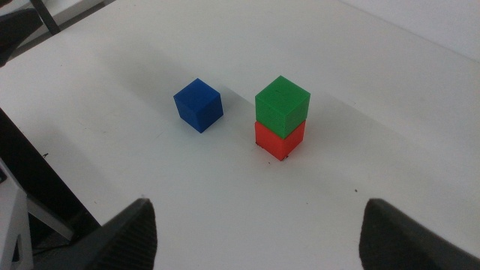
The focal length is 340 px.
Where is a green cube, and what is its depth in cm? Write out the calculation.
Location: (282, 100)
Endpoints: (266, 127), (296, 85)
Apparent size = sqrt((296 - 266)^2 + (127 - 85)^2) = 52 px
Physical size ≈ 6.5 cm
Distance = focal length * physical size / apparent size = 340 * 6.5 / 52 = 42.5 cm
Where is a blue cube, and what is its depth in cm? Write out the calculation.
Location: (197, 100)
Endpoints: (185, 88), (214, 121)
Apparent size = sqrt((214 - 185)^2 + (121 - 88)^2) = 44 px
Physical size ≈ 6.6 cm
Distance = focal length * physical size / apparent size = 340 * 6.6 / 44 = 51.0 cm
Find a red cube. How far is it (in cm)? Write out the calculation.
Location: (279, 146)
Endpoints: (256, 141), (302, 140)
Apparent size = sqrt((302 - 256)^2 + (141 - 140)^2) = 46 px
Physical size ≈ 6.5 cm
Distance = focal length * physical size / apparent size = 340 * 6.5 / 46 = 48.0 cm
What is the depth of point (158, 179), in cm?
47.6
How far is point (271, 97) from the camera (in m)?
0.41
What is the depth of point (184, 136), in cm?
51.5
